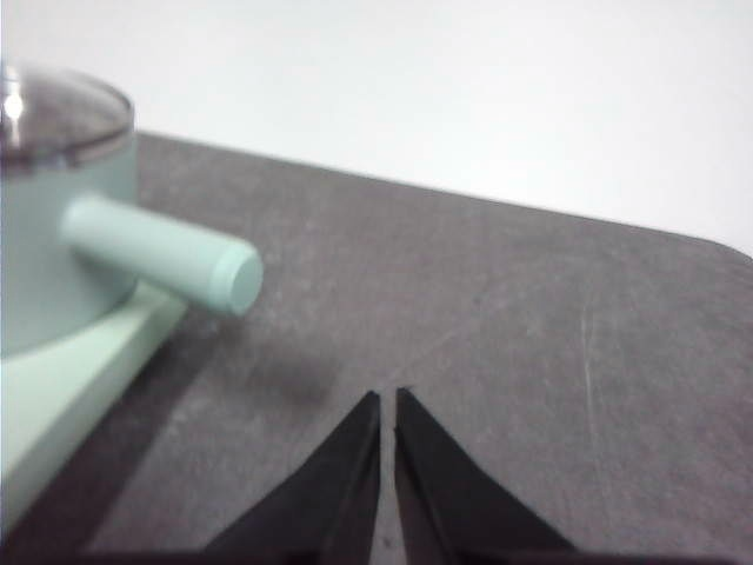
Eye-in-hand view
> In this wrist-cam shot, is the pot near (52, 246) right of the fingers? (yes/no)
no
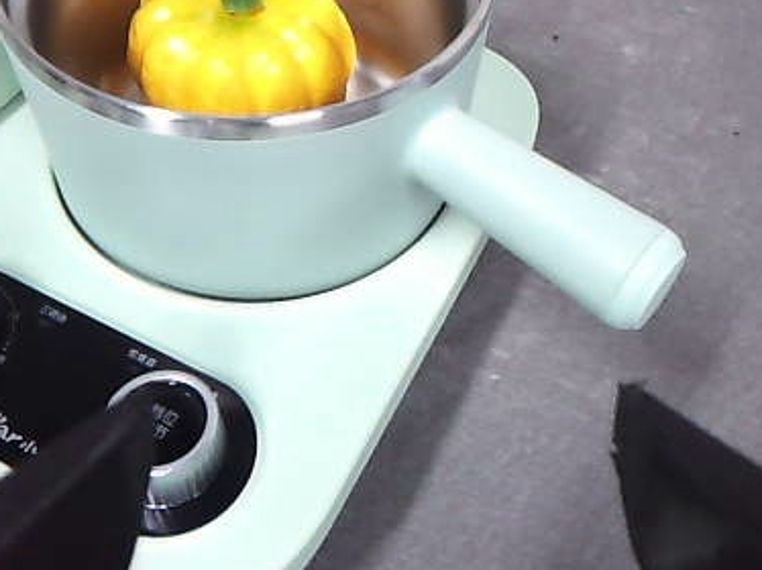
> In this wrist-cam shot, is the small steamer near (259, 178) right of the fingers? (yes/no)
no
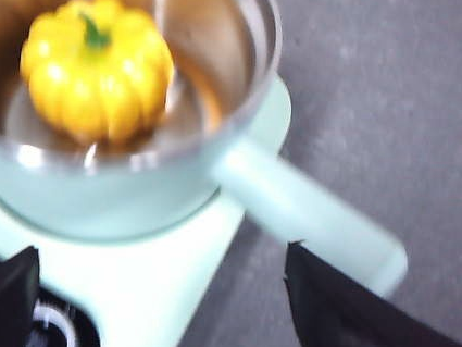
> In this wrist-cam shot, is the pumpkin near (96, 69) right of the fingers? (yes/no)
no
